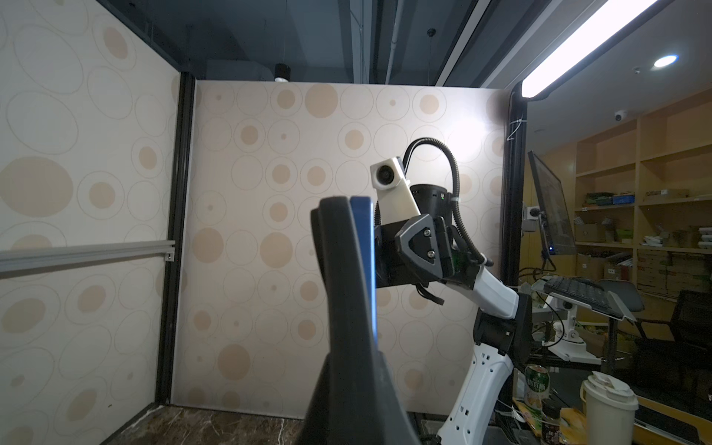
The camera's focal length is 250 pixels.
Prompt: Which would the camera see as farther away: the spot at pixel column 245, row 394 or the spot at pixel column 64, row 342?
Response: The spot at pixel column 245, row 394

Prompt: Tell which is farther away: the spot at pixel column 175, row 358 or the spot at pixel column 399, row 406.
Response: The spot at pixel column 175, row 358

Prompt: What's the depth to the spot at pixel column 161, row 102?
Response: Roughly 72.0 centimetres

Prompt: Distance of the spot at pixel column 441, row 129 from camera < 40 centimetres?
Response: No

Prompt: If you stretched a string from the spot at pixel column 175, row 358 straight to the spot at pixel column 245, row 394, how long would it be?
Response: Roughly 24.8 centimetres

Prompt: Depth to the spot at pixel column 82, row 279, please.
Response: Roughly 54.8 centimetres

